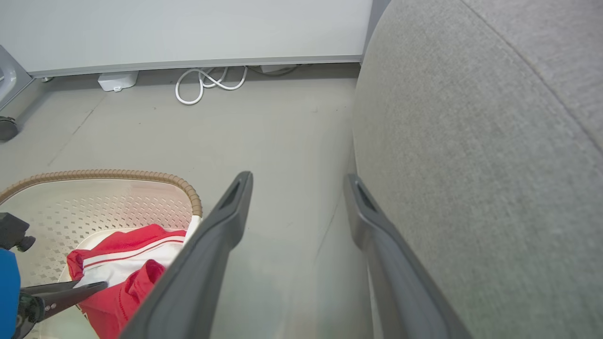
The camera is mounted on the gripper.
Compared with pixel (391, 126), is pixel (242, 90) closer to the camera?
no
So how far away from us is pixel (166, 189) in this picture? (in millimetres) A rough figure will do.
around 304 mm
So how far away from us is pixel (481, 147) in this picture? (in millimetres) A rough figure will do.
around 114 mm
